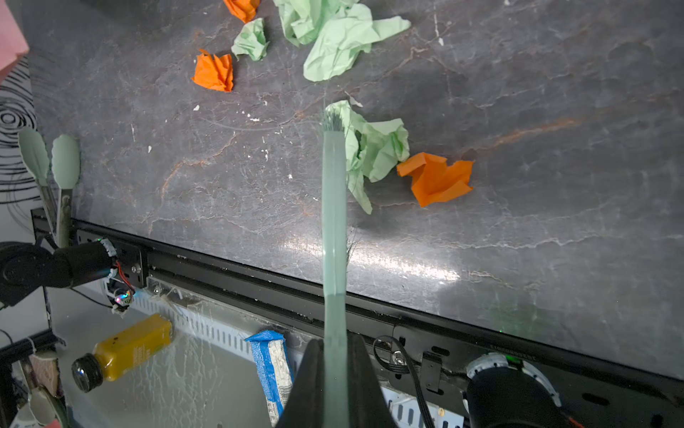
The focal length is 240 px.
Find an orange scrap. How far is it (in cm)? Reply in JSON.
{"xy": [440, 182], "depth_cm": 20.4}
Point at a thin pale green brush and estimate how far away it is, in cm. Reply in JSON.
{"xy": [336, 407], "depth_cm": 6.8}
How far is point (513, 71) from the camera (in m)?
0.186
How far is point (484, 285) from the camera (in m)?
0.213
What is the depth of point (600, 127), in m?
0.171
